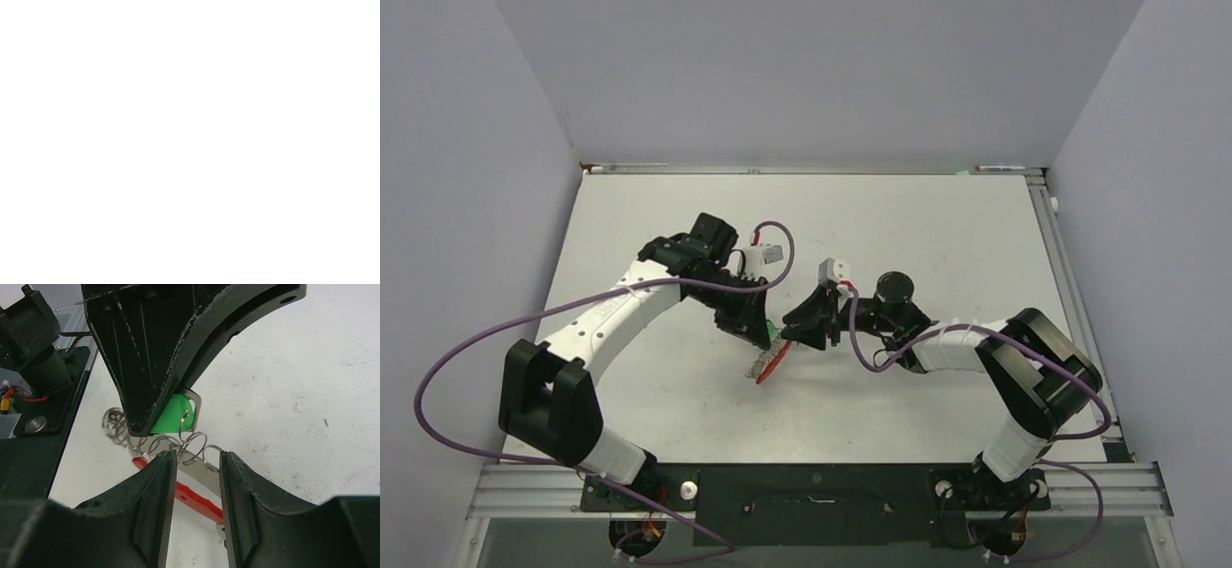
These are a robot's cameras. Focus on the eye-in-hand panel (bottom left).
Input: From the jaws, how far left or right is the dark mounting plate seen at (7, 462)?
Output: left: 25.7 centimetres
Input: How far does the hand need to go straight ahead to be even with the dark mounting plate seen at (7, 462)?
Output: ~9.9 centimetres
